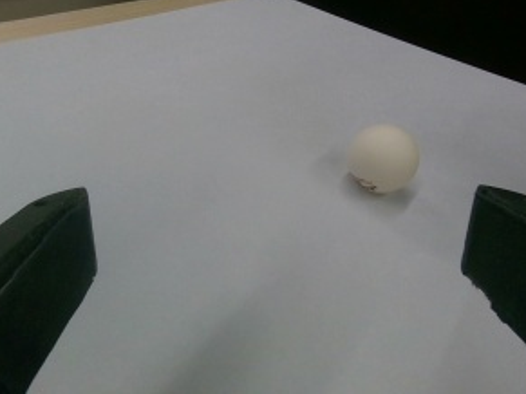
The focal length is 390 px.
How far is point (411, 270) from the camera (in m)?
0.195
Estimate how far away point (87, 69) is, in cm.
31.0
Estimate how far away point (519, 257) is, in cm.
7.0
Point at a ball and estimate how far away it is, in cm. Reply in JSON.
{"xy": [384, 156], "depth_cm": 21.2}
